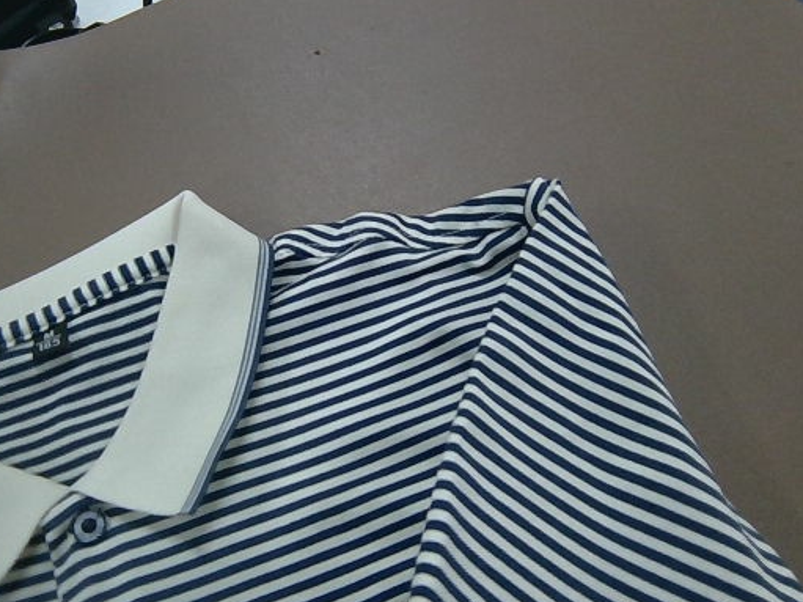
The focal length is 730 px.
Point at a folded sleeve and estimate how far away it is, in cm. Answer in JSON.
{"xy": [568, 423], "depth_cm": 22.8}
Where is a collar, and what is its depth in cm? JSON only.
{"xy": [173, 378], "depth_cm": 26.9}
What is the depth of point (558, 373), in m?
0.24
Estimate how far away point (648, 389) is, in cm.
22.5
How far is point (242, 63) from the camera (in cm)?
35.3
